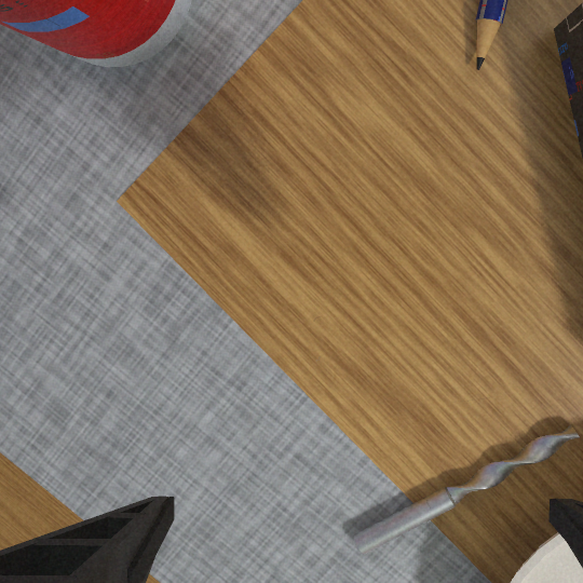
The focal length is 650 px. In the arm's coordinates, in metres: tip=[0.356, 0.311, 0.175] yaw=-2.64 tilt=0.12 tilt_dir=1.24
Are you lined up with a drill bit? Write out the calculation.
Drill bit: pixel (458, 492)
Going straight down, the gripper lands at: (367, 371)
Gap right in the picture ~ 0.033 m
Gap up in the picture ~ -0.043 m
Picture right, in the arm's axes = (cos(yaw), sin(yaw)) = (cos(-2.64), sin(-2.64)) = (-0.877, -0.481)
Picture up, in the arm's axes = (-sin(yaw), cos(yaw)) = (0.481, -0.877)
Move = gap right * picture right + gap up * picture up = 0.033 * (-0.877, -0.481) + (-0.043) * (0.481, -0.877) = (-0.050, 0.022) m
Goal = tip + move = (0.356, 0.311) + (-0.050, 0.022) = (0.306, 0.333) m
Length of the move = sqrt((-0.050)**2 + 0.022**2) = 0.055 m
Lined up (within 0.02 m)? 0.055 >= 0.02, so no
